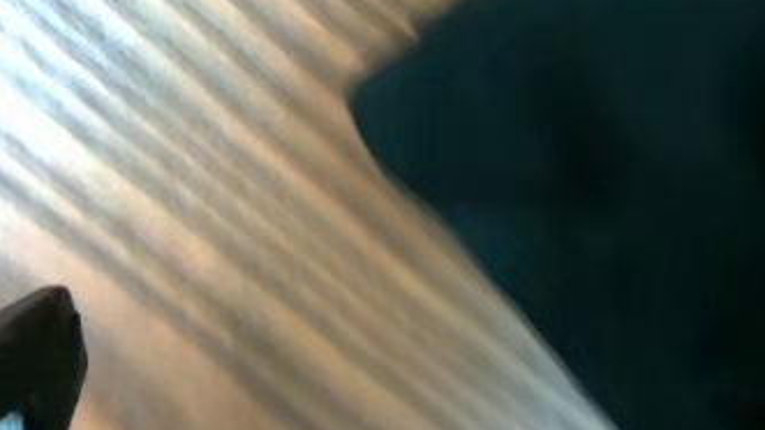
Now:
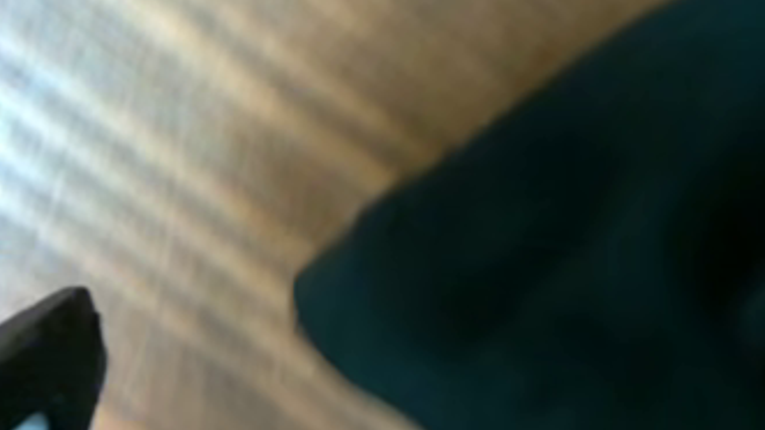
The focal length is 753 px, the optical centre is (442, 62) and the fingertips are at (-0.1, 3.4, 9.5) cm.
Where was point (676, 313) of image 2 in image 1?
[726, 156]
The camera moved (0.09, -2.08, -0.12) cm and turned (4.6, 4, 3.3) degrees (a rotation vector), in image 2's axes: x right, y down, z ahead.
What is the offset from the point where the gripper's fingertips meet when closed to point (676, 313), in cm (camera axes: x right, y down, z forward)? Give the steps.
Match in image 1: (726, 156)
Lens distortion: small
With the camera's turn undone = (726, 156) rotated by (-4.6, -4, -3.3) degrees = (677, 200)
Shift in y = 200 - 313 = -113 px
Pixels from centre = 200 - 62 = 138 px
Depth = (focal length * move down - pixels from centre * move ahead) / shift = (753 * (-2.08) - 138 * (-0.12)) / (-113) = (-1566.24 - (-16.56)) / (-113) = -1549.68 / (-113) = 13.7 cm
Right of the camera = (x - centre x) * depth / focal length = (676 - 442) * 13.7 / 753 = 4.3 cm
Down from the camera = (y - centre y) * depth / focal length = (313 - 62) * 13.7 / 753 = 4.6 cm
Offset = (right, down, depth) - fingertips = (4.3, 4.6, 13.7) - (-0.1, 3.4, 9.5) = (4.4, 1.2, 4.2) cm
Between the fingers? no
